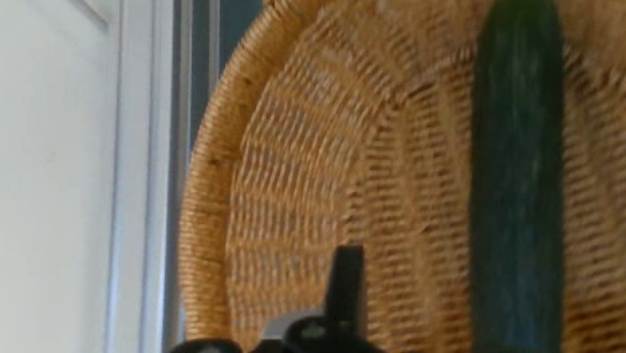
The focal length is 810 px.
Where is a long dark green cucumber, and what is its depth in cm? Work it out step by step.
Pixel: (519, 195)
Edges: (472, 188), (562, 189)
Span in the image = √((562 − 472)² + (189 − 188)²) = 90 px
Real span ≈ 3.6 cm
Depth = focal length × real span / span in the image = 810 × 3.6 / 90 = 32.4 cm
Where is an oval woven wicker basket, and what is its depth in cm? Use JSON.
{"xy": [325, 207], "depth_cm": 39.7}
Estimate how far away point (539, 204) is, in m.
0.320
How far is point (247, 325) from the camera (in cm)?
37.3
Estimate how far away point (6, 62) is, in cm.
50.9
